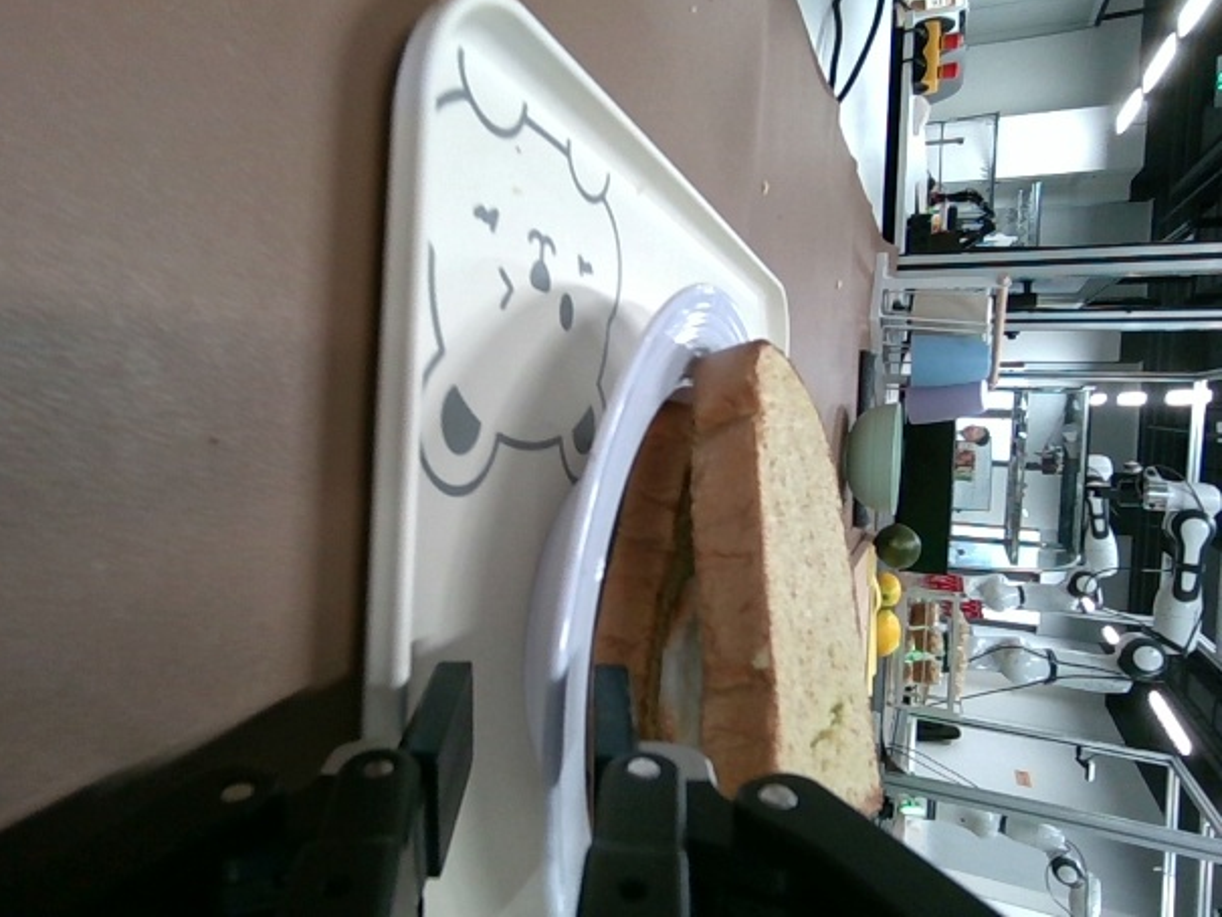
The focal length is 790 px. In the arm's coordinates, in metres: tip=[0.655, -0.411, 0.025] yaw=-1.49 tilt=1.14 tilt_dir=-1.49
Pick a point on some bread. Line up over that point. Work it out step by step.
Bread: at (786, 594)
Spot straight below the gripper: (532, 737)
Offset right in the picture: about 0.068 m
Offset up in the picture: about 0.017 m
Picture right, in the arm's axes = (cos(yaw), sin(yaw)) = (cos(-1.49), sin(-1.49)) = (0.081, -0.997)
Picture up, in the arm's axes = (-sin(yaw), cos(yaw)) = (0.997, 0.081)
Move = offset right * picture right + offset up * picture up = 0.068 * (0.081, -0.997) + 0.017 * (0.997, 0.081) = (0.022, -0.066) m
New position = tip + move = (0.655, -0.411) + (0.022, -0.066) = (0.677, -0.477) m
Length of the move = sqrt(0.022^2 + (-0.066)^2) = 0.070 m
Already lined up (within 0.02 m)? 0.070 >= 0.02, so no
